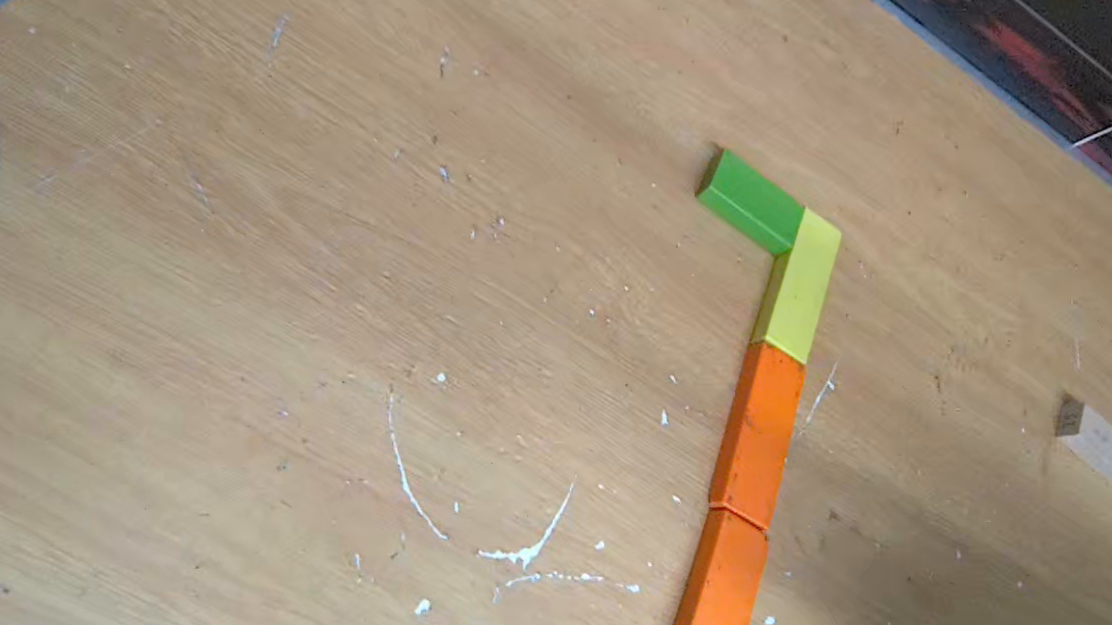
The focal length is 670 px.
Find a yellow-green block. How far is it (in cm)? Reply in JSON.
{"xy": [804, 266], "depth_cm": 39.2}
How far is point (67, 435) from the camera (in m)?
0.262
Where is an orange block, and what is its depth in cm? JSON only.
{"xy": [730, 558], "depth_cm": 32.7}
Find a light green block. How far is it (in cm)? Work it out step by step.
Location: (737, 191)
Opposite edges: (708, 171), (795, 235)
Apparent span = √((795 - 708)² + (235 - 171)²) = 108 px
Actual span ≈ 6.3 cm
Distance = focal length × actual span / apparent span = 670 × 6.3 / 108 = 39.1 cm
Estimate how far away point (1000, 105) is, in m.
0.517
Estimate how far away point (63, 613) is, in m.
0.248
